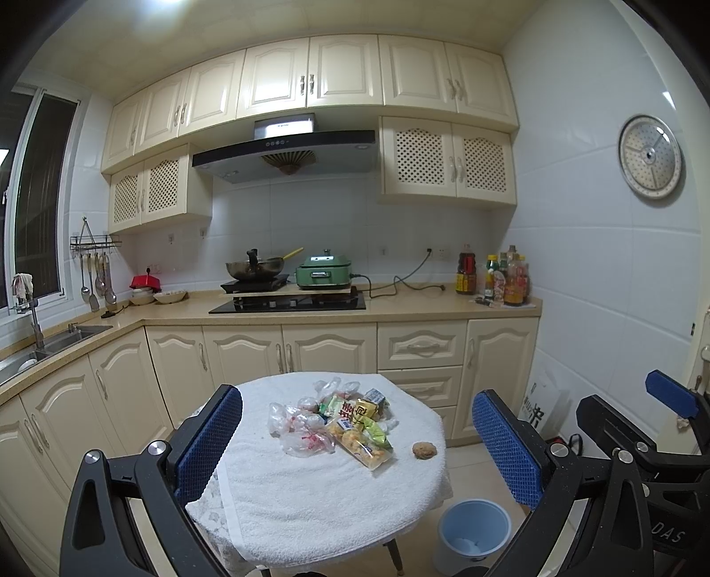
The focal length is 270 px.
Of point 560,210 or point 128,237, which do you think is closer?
point 560,210

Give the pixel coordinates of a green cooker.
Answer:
(326, 274)

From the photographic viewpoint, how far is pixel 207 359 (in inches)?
44.90

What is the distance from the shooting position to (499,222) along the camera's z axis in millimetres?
1498

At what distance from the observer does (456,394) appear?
1.216 meters

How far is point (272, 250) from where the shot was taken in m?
1.599

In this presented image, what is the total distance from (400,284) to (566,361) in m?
1.024

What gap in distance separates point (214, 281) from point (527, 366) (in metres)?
1.892

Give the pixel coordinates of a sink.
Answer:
(53,340)

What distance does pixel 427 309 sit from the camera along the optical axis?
1.152m

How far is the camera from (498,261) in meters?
1.357

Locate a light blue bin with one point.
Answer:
(474, 531)

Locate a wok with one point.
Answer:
(255,269)

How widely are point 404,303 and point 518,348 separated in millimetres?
621

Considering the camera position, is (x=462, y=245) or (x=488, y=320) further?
(x=462, y=245)

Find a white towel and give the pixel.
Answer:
(311, 497)

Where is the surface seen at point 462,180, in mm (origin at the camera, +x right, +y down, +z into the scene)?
(560, -601, 1255)

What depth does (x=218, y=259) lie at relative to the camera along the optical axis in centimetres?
160.2

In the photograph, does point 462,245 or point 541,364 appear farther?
point 462,245

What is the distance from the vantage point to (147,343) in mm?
1127

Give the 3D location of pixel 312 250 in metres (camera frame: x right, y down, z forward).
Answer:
(-0.241, -0.280, 1.605)

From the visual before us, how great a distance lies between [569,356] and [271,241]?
166.2 centimetres
